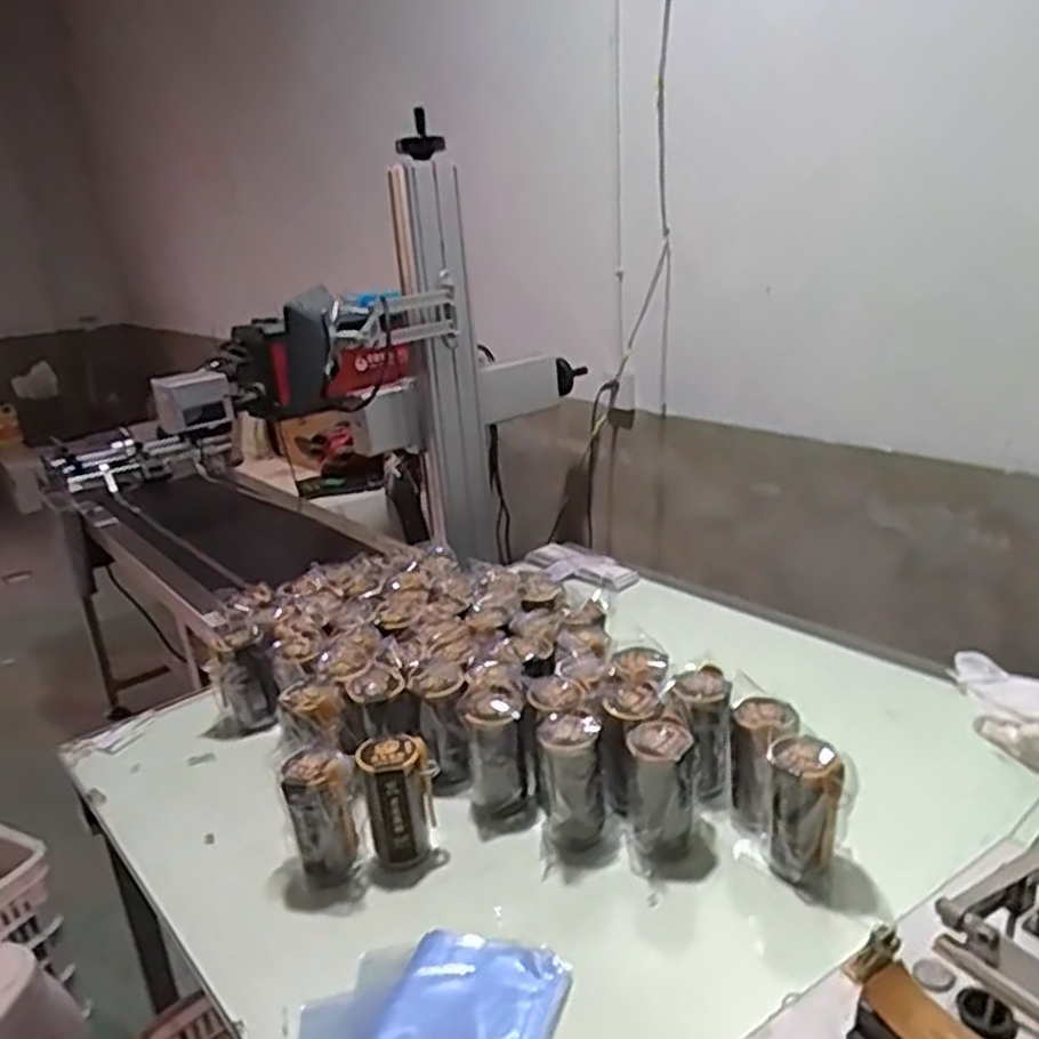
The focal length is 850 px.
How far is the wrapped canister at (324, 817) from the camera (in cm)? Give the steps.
Endpoints: (312, 747), (328, 888)
Real size: about 15.1 cm
Size in the image = sqrt((328 - 312)^2 + (888 - 747)^2) = 142 px
Depth = focal length * real size / size in the image = 850 * 15.1 / 142 = 90.4 cm
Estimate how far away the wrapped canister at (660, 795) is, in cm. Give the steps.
Endpoints: (651, 718), (655, 870)
Real size: about 16.3 cm
Size in the image = sqrt((655 - 651)^2 + (870 - 718)^2) = 152 px
Depth = focal length * real size / size in the image = 850 * 16.3 / 152 = 91.2 cm
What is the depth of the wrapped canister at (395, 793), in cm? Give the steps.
Endpoints: (385, 735), (413, 868)
Real size: about 14.8 cm
Size in the image = sqrt((413 - 385)^2 + (868 - 735)^2) = 136 px
Depth = focal length * real size / size in the image = 850 * 14.8 / 136 = 92.5 cm
